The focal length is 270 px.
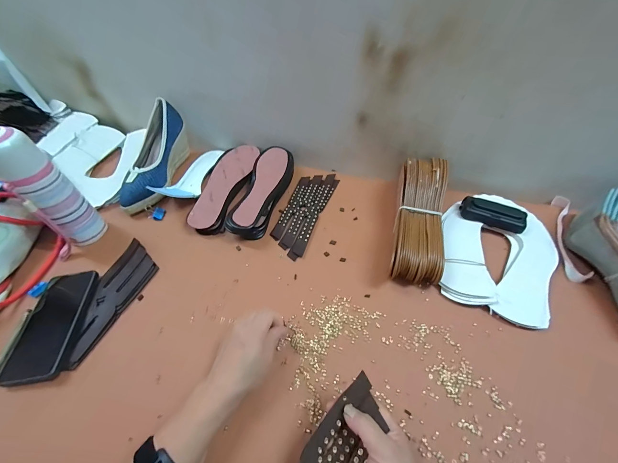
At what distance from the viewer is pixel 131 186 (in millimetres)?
519

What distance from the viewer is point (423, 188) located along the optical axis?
0.482m

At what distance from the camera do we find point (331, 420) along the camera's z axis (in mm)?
290

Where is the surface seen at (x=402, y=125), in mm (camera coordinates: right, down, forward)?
(179, -204, 520)

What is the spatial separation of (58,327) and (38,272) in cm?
13.7

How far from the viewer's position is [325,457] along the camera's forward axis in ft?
0.928

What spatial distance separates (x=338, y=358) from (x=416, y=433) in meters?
0.123

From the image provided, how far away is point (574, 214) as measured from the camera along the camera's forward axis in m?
0.526

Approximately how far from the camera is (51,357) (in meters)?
0.364

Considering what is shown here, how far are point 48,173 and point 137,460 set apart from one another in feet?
1.324

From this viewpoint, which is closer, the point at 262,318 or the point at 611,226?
the point at 262,318

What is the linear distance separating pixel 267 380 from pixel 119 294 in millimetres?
275

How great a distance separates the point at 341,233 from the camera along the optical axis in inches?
20.25

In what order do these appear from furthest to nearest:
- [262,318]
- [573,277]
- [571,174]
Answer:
[571,174]
[573,277]
[262,318]

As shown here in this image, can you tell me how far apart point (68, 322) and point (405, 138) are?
2.102ft

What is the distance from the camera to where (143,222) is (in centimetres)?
53.1

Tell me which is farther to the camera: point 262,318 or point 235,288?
point 235,288

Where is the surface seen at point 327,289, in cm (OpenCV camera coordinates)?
(3.1, 9.5, 44.5)

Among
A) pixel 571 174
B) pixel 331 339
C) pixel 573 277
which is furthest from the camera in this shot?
pixel 571 174

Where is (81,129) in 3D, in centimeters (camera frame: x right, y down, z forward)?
(-53.3, -23.9, 63.6)

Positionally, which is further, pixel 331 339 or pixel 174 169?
pixel 174 169

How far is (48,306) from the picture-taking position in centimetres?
41.2

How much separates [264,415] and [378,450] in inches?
5.95
